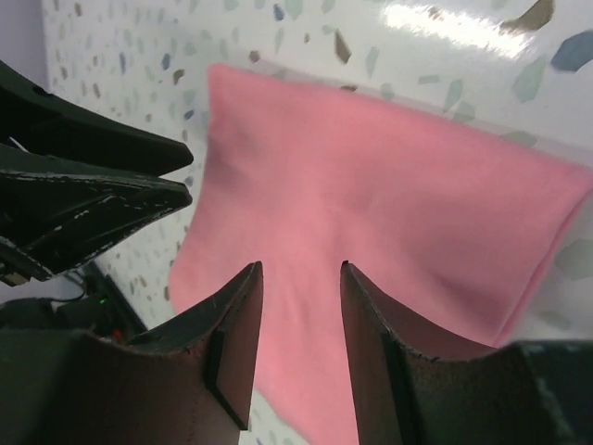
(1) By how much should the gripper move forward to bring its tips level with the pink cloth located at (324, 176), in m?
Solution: 0.070 m from the fingertips.
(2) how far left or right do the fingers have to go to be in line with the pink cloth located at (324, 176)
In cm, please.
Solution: 1.3 cm right to line up with the pink cloth located at (324, 176).
